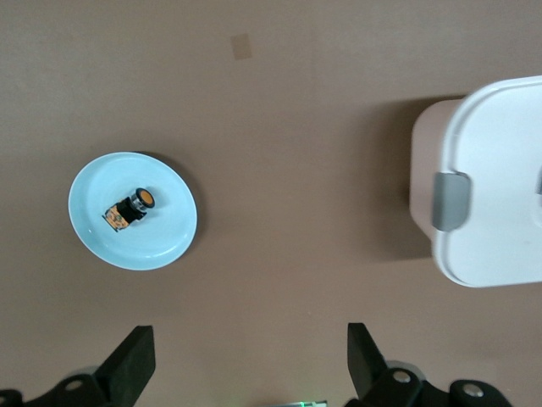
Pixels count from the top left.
how far away is the spot at (370, 192) from the camera in this shot
Answer in m. A rough figure will do.
0.51 metres
Work out how much farther the spot at (529, 323) lies from the camera than the spot at (483, 256) does. Answer in m. A rough figure will do.
0.23 metres
From this vantage point, how far off is the spot at (32, 138), in m? A rough figure will do.
0.46 metres
Guess how far the spot at (298, 260) is from the lens. Answer in m. A rough figure will do.
0.54 metres
